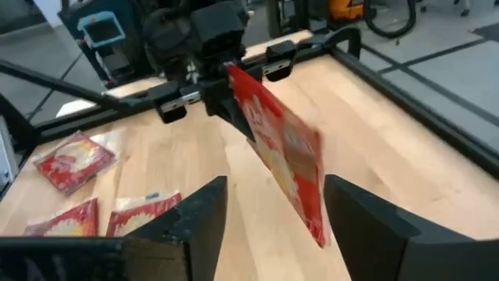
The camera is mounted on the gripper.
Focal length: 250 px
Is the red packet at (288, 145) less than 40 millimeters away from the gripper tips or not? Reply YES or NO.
NO
